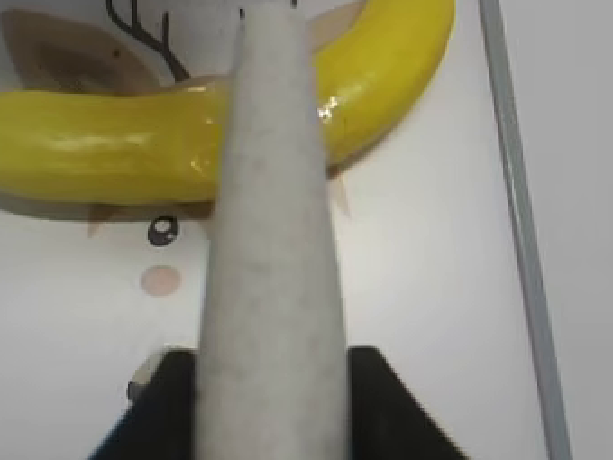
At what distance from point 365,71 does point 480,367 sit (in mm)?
104

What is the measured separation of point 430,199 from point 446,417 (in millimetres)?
73

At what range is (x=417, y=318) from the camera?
29.6 cm

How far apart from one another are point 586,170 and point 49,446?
0.670 feet

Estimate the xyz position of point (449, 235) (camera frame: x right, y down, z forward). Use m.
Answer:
(0.049, 0.002, 0.303)

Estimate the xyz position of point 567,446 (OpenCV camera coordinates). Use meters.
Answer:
(0.085, 0.071, 0.293)

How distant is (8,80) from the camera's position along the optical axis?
0.299 m

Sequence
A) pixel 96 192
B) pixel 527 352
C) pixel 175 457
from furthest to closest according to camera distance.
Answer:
pixel 527 352 > pixel 96 192 > pixel 175 457

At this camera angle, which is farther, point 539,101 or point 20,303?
point 539,101

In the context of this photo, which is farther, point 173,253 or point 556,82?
point 556,82

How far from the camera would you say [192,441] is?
0.096 metres

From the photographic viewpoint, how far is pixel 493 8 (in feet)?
1.052

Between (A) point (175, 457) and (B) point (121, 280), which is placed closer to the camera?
(A) point (175, 457)

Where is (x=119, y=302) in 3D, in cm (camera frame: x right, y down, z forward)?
(-6.1, 2.4, 28.8)

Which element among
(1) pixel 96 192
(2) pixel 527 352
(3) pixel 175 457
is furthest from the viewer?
(2) pixel 527 352

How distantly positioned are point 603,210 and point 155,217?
0.510 feet

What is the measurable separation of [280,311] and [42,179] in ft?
0.618

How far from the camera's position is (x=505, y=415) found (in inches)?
11.53

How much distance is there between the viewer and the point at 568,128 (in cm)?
31.8

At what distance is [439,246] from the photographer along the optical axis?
0.990 feet

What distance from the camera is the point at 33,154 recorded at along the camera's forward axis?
265 mm

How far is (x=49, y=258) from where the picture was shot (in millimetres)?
288

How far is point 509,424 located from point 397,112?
0.108 m
